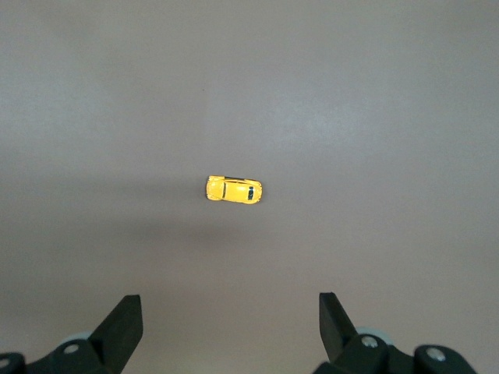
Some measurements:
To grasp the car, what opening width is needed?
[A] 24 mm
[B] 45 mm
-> B
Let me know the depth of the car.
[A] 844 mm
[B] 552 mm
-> B
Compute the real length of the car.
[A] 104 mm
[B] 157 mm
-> A
